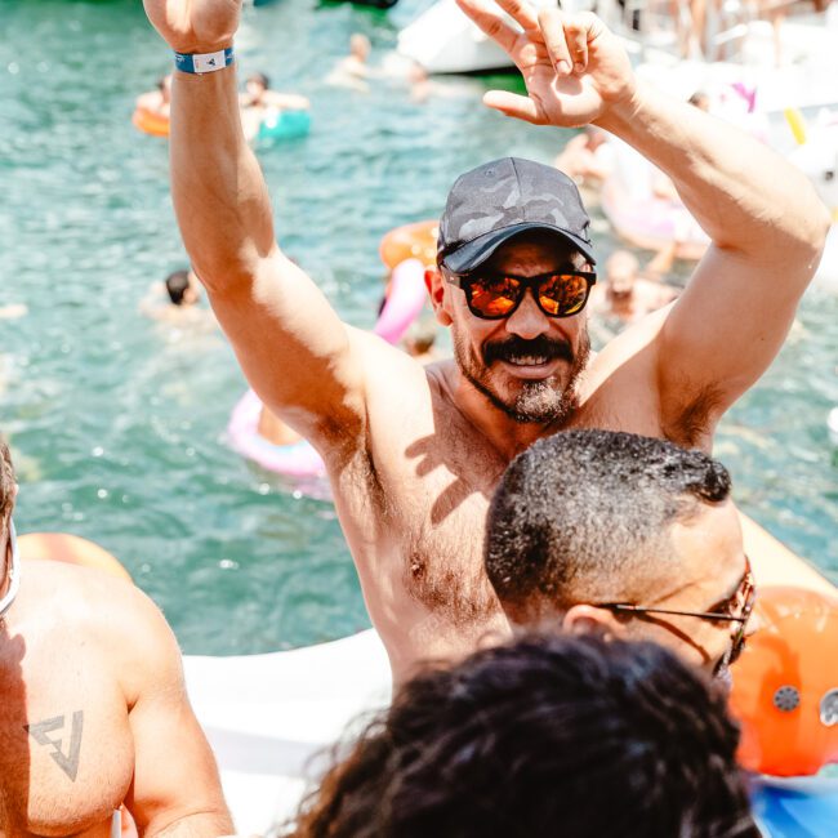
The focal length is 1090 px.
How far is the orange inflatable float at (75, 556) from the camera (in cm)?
290.0
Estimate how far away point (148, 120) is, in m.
11.141
